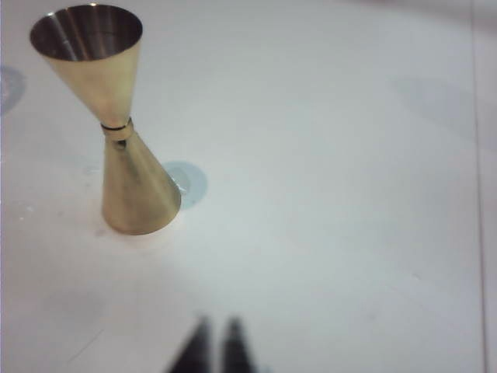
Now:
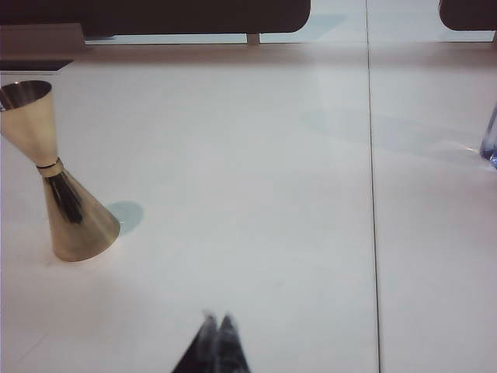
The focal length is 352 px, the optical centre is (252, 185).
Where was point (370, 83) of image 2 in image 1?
[476, 54]
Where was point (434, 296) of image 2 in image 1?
out of view
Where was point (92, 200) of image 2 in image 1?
[158, 168]
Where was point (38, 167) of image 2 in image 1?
[103, 126]
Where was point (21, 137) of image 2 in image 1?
[93, 93]
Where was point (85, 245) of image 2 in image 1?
[143, 220]
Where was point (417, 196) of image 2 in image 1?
out of view
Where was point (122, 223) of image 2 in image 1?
[183, 192]
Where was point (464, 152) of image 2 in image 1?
out of view
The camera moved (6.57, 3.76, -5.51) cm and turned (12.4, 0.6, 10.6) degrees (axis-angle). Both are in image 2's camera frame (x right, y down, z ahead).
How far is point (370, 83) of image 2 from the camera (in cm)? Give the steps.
In image 1: (476, 54)
Lens distortion: small
Corrected for the turn = (476, 54) rotated by (-12.4, -0.6, -10.6) degrees = (438, 100)
Disparity in x = 438 - 370 = 68 px
Pixels from centre = 438 - 252 = 186 px
Depth = (focal length · move right - pixels from centre · move ahead) / disparity = (352 · 6.57 - 186 · (-5.51)) / 68 = (2312.64 - (-1024.86)) / 68 = 3337.5 / 68 = 49.1 cm
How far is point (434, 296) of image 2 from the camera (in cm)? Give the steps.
In image 1: out of view, so can't triangulate
Depth by eye ≈ 23.0 cm
